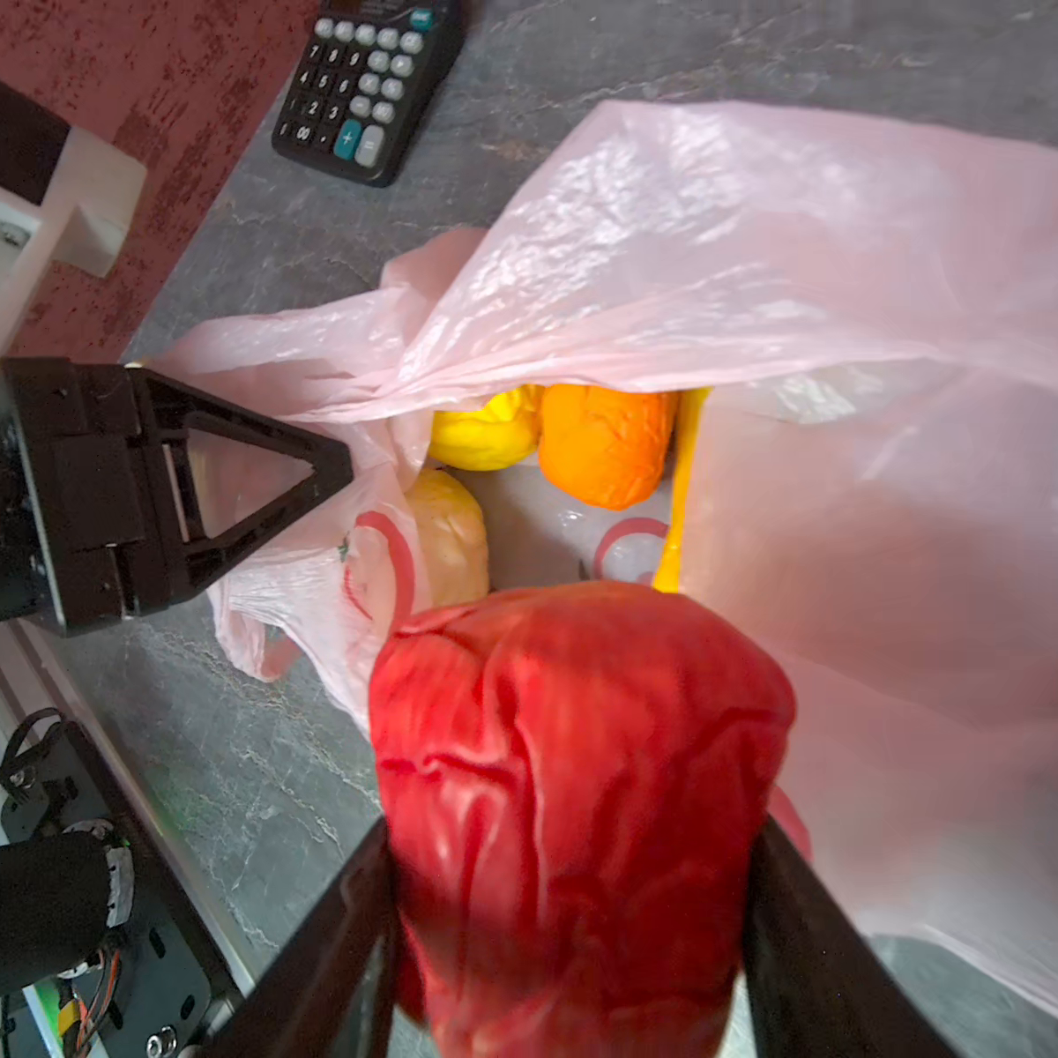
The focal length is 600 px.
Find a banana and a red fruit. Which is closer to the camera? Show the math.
Banana: at (679, 495), depth ≈ 21.5 cm
Red fruit: at (577, 778), depth ≈ 7.3 cm
Compare the depths: 7.3 < 21.5
Closer: red fruit
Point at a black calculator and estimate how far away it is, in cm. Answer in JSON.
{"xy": [368, 82], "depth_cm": 37.6}
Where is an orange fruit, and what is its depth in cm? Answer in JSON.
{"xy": [606, 443], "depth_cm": 21.7}
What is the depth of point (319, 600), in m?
0.20
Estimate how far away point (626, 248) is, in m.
0.15
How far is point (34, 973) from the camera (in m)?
0.28
